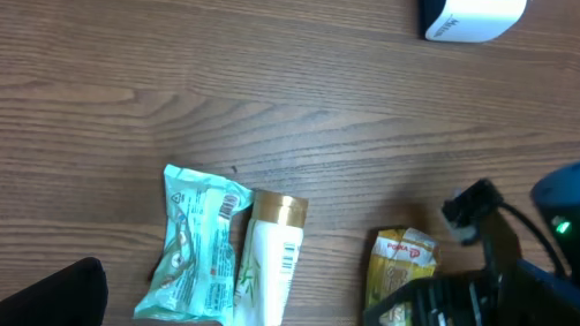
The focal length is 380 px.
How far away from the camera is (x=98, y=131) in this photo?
1.104ft

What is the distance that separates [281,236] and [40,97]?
24.5 centimetres

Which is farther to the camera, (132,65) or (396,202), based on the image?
(396,202)

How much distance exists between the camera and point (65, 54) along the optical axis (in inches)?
13.20

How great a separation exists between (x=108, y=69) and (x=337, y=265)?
28.3cm

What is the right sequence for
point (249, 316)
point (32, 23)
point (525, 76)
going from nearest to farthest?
1. point (249, 316)
2. point (32, 23)
3. point (525, 76)

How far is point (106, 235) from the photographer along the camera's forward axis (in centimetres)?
33.3

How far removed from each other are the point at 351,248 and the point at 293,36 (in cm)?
22.0

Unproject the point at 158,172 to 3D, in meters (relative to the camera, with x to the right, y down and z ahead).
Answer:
(-0.119, 0.008, 0.344)

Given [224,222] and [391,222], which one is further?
[391,222]

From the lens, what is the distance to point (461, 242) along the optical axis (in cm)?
29.8

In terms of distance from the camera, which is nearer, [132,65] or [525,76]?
[132,65]

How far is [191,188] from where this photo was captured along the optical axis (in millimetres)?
324

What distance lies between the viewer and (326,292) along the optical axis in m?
0.36

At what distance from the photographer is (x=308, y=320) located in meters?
0.36

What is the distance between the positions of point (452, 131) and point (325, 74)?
5.98 inches

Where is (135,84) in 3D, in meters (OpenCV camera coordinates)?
(-0.142, -0.073, 0.345)

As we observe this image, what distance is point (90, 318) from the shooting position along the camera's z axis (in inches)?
3.53

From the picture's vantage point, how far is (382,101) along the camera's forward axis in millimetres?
387

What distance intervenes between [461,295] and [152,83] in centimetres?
30.9

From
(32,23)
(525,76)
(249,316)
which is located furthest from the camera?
(525,76)

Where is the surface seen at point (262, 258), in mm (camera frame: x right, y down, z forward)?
(-22, 77, 307)
